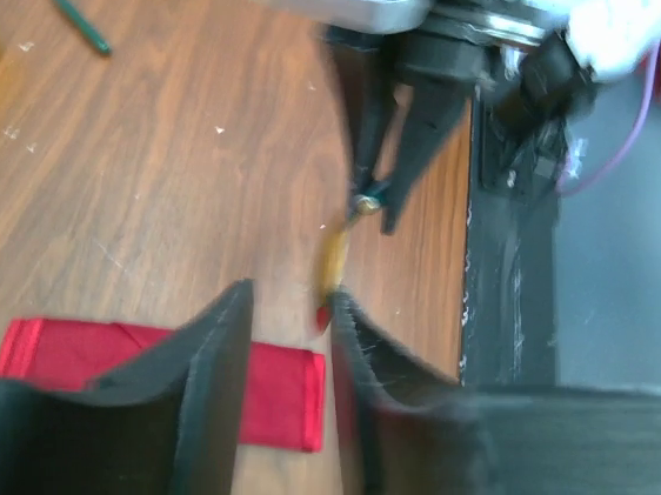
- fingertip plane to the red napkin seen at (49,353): 6.7 centimeters
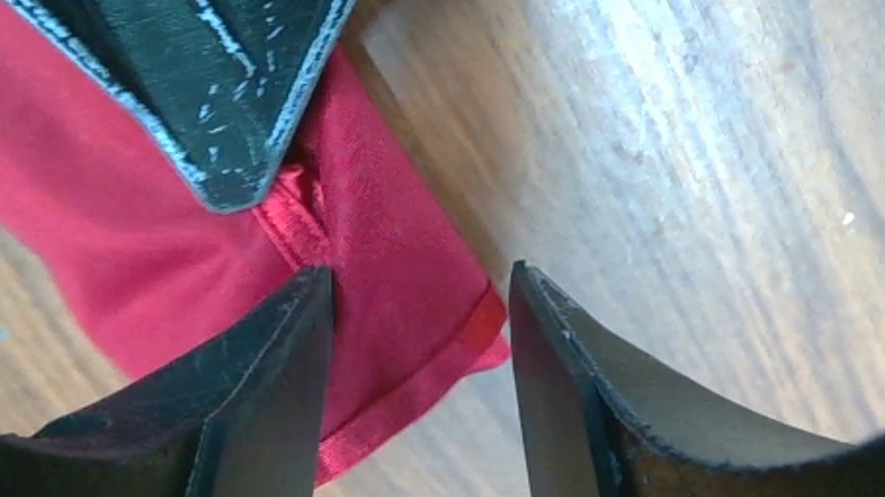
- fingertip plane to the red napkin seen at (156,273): 1.2 centimeters
